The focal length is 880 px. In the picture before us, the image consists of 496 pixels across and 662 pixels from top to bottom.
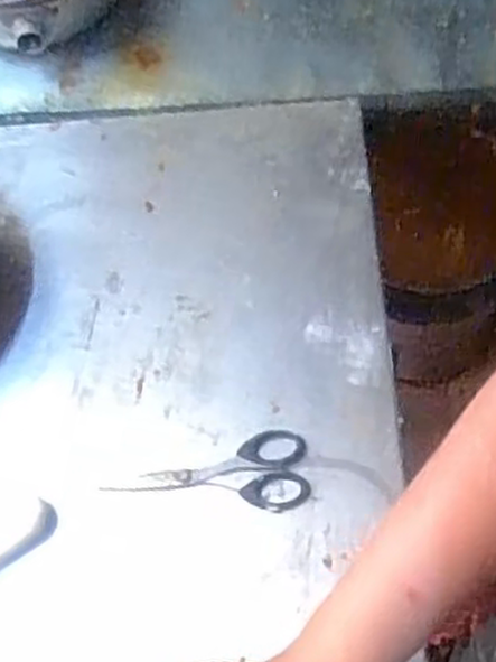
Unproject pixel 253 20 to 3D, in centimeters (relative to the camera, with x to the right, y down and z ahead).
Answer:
(0.7, -31.8, 89.7)

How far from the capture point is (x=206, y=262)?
2.503 feet

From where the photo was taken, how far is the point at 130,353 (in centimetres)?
72.7

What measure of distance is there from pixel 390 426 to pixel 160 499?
18.1 centimetres

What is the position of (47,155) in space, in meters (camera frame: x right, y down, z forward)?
(-0.183, -0.164, 0.836)

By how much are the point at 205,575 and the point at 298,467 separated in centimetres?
10.1

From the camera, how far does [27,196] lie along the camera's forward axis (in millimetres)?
823

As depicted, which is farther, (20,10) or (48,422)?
(20,10)

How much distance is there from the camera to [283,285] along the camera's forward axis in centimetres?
74.0

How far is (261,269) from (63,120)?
0.259 metres

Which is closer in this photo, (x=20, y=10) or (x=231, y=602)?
(x=231, y=602)

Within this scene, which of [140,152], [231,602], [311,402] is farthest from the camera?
[140,152]

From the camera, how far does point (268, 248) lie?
0.765 meters

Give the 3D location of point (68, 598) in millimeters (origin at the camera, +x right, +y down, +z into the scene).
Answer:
(-124, 188, 645)

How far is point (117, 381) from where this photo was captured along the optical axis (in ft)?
2.360

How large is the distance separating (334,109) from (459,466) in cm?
47.8

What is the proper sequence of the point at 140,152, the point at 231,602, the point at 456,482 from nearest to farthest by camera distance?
the point at 456,482, the point at 231,602, the point at 140,152

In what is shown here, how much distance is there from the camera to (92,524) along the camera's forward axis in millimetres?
664

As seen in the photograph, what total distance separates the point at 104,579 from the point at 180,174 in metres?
0.357

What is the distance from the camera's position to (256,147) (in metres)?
0.815

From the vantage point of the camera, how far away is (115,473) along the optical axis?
26.83 inches

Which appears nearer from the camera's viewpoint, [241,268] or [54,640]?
[54,640]

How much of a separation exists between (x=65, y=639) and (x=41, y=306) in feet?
0.879
